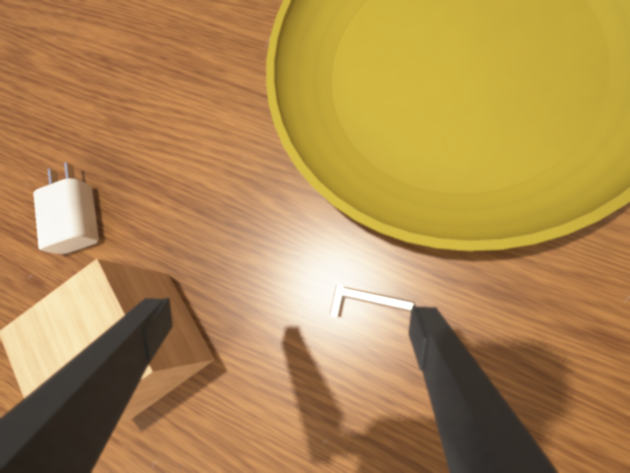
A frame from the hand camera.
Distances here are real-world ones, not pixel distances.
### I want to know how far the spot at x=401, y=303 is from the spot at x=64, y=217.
20.7 cm.

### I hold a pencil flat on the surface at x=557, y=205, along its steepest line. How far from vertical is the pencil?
60 degrees.

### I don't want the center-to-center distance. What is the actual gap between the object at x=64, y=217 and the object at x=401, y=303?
15.6 cm.

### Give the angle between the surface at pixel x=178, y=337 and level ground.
90 degrees.

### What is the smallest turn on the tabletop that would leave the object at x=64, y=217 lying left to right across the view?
75 degrees.

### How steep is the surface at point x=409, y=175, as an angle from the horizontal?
0 degrees.

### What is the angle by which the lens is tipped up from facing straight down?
17 degrees.

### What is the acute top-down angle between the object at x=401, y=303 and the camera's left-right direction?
13 degrees.

